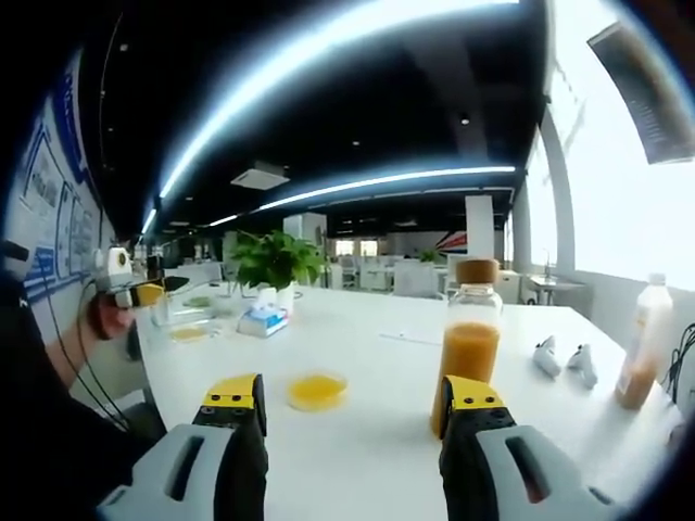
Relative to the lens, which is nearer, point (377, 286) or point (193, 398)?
point (193, 398)

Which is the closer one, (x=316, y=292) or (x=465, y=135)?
(x=316, y=292)

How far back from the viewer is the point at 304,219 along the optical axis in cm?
528.0

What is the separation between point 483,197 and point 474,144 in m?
1.89

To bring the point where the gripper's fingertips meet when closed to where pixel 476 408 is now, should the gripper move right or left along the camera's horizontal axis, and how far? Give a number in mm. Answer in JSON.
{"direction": "right", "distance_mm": 35}

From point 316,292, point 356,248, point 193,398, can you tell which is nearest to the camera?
point 193,398

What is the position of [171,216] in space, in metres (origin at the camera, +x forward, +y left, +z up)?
(4.623, 5.078, 1.377)

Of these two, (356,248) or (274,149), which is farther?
(356,248)

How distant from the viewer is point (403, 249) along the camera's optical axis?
5171 mm

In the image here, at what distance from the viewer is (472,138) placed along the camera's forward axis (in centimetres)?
276.7

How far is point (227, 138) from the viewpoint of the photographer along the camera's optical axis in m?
2.61

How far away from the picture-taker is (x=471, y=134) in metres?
2.67

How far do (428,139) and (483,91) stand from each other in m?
1.27

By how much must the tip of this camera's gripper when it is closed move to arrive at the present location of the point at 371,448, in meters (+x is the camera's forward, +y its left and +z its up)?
(0.077, -0.005, -0.155)

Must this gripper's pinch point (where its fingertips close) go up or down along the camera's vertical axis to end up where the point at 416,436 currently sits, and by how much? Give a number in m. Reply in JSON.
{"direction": "down", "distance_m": 0.153}

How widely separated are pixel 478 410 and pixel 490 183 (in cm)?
539.9

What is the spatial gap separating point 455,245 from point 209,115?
5271 mm

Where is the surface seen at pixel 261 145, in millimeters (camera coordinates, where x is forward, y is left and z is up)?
(3009, 1507, 1893)

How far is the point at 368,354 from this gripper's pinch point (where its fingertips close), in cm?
40.0

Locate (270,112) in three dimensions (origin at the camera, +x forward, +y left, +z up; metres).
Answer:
(2.252, 1.085, 1.937)

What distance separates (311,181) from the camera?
14.865 feet

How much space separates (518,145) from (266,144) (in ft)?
13.21

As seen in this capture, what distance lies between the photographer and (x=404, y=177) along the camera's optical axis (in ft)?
13.19

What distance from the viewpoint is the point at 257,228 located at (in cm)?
548.5

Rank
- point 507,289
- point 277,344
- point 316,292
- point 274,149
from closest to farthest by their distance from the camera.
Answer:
point 277,344 < point 316,292 < point 507,289 < point 274,149

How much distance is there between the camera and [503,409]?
0.206 feet

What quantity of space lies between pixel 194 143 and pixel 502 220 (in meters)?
6.64
